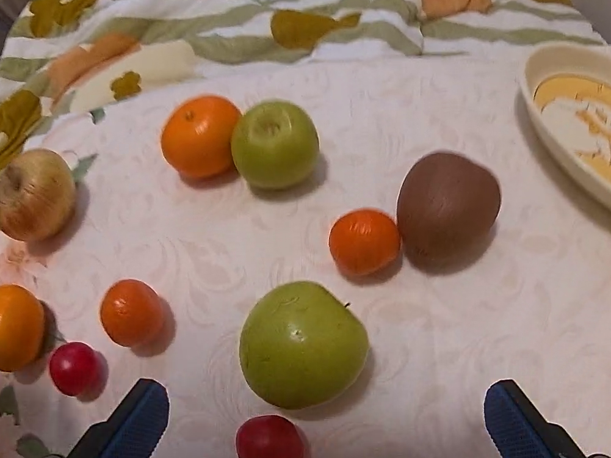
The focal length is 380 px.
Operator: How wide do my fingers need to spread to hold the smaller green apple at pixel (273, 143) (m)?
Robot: 0.050 metres
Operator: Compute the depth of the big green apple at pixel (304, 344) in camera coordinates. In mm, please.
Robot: 142 millimetres
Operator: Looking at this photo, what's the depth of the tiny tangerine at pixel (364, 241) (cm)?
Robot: 17.6 centimetres
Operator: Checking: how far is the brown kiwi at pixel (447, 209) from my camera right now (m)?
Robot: 0.171 metres
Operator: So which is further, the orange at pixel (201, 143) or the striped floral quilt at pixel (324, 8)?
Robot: The striped floral quilt
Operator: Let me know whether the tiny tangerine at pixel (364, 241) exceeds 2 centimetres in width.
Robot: Yes
